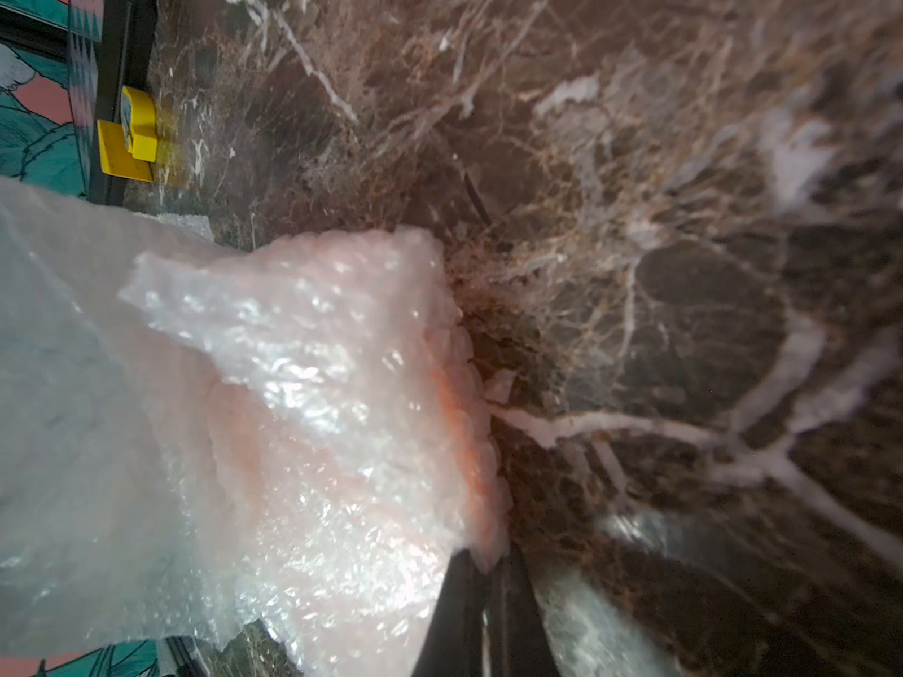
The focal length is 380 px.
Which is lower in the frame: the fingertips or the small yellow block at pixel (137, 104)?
The fingertips.
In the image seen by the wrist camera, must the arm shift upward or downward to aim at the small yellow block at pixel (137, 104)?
Up.
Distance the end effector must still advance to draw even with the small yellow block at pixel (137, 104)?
11.7 in.
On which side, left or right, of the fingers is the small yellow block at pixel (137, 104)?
Left.
